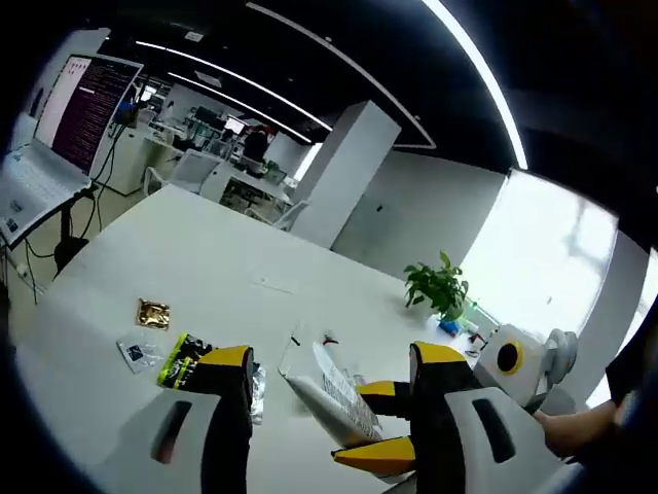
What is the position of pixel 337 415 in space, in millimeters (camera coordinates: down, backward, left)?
(84, -85, -2)

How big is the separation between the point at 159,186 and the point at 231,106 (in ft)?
18.635

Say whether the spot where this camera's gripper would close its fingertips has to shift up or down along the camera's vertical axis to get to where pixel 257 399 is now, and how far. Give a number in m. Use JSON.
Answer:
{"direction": "down", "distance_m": 0.182}

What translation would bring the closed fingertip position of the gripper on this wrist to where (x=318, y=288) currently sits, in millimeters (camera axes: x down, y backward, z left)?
(98, -646, 51)

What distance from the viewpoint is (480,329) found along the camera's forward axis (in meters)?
1.871

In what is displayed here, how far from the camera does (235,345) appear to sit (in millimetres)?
342

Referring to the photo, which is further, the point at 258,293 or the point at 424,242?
the point at 424,242

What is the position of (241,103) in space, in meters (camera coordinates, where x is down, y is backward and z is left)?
(-4.360, -5.130, 2.800)

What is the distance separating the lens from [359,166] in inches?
121.65

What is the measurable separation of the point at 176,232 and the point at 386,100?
339.0cm

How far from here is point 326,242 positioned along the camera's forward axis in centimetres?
338.4

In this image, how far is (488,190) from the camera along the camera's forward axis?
2.315m

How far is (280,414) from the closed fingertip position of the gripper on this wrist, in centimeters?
25.8

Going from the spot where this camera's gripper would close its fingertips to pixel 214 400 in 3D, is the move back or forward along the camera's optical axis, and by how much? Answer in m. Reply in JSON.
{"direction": "back", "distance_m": 0.069}

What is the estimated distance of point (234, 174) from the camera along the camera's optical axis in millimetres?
2258

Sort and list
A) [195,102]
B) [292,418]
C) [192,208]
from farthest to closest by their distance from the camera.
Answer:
[195,102] > [192,208] > [292,418]

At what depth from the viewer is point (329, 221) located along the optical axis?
3.264 m

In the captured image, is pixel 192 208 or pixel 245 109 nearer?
pixel 192 208

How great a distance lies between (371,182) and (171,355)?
447.9 centimetres

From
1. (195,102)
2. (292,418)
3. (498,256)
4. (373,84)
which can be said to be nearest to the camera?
(292,418)

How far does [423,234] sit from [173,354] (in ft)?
10.386

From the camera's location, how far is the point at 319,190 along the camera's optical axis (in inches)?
118.81

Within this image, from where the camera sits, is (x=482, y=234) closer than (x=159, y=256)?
No

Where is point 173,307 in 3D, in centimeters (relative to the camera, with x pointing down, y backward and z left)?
(11.3, -31.8, 30.2)

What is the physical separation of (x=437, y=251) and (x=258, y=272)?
262.9cm

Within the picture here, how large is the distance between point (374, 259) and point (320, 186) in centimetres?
146.9

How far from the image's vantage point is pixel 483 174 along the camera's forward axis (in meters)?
2.433
